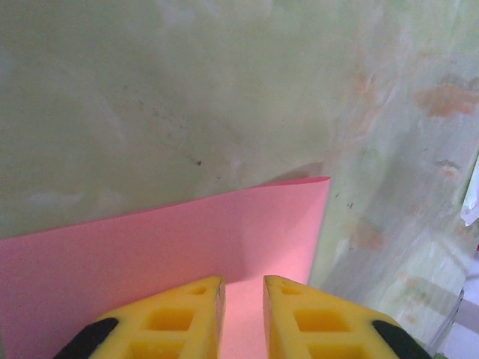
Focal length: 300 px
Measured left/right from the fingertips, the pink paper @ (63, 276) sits 0.036 m left.
